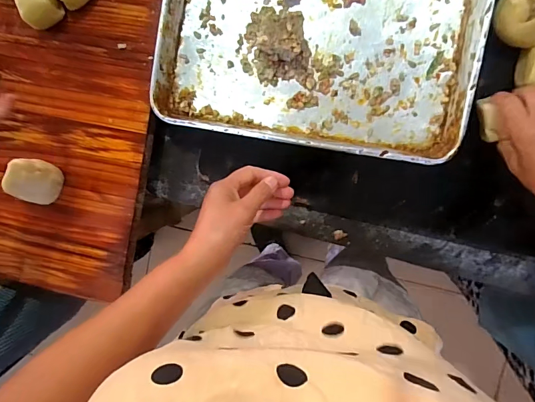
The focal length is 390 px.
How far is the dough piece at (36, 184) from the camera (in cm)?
54.7
